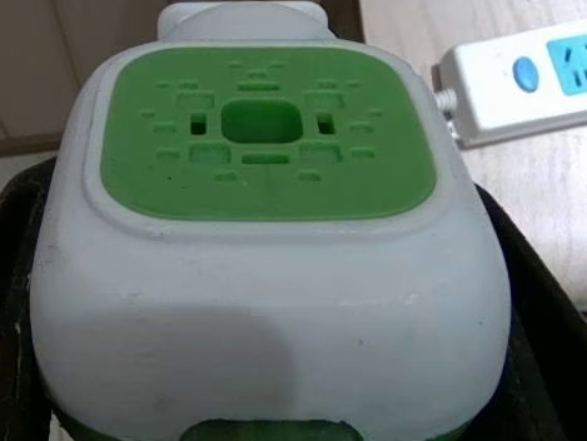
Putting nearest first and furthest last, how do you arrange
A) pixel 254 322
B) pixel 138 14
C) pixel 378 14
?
pixel 254 322, pixel 378 14, pixel 138 14

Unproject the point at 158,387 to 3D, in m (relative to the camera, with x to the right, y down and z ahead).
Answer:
(-0.014, 0.017, 0.080)

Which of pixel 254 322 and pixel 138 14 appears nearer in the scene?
pixel 254 322

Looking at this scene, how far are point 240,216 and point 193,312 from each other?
1.1 centimetres

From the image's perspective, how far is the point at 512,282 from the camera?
0.110 m

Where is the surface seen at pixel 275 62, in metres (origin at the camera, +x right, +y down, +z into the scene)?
(-0.003, -0.020, 0.103)

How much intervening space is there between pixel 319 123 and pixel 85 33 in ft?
2.746

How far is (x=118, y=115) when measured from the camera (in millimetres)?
93

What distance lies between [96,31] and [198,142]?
0.835 meters

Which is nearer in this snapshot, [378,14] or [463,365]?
[463,365]

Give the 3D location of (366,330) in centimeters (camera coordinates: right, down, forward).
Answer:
(0.7, 1.1, 8.1)

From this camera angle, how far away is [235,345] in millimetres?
80

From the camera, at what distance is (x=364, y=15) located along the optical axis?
1.626 feet

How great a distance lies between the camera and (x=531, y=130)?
476mm

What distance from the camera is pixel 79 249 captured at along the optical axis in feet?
0.268

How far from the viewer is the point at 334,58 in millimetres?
105

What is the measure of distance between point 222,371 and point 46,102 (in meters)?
1.003

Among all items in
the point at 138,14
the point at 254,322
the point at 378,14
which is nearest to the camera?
the point at 254,322

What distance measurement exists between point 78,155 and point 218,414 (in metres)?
0.033

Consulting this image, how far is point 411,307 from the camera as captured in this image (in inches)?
3.25

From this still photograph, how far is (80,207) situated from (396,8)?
0.441 m

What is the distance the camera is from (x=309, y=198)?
86 mm
